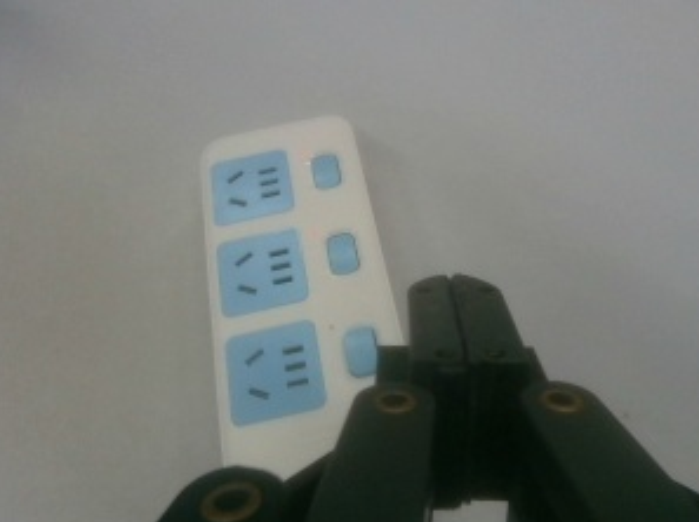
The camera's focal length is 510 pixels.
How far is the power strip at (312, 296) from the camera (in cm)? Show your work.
Physical size ≈ 7.0 cm
Endpoints: (209, 305), (390, 290)
Apparent size = √((390 - 209)² + (305 - 290)²) = 182 px
Depth = focal length · physical size / apparent size = 510 · 7.0 / 182 = 19.6 cm
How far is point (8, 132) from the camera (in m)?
0.278
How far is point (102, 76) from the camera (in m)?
0.293
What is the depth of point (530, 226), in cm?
24.1
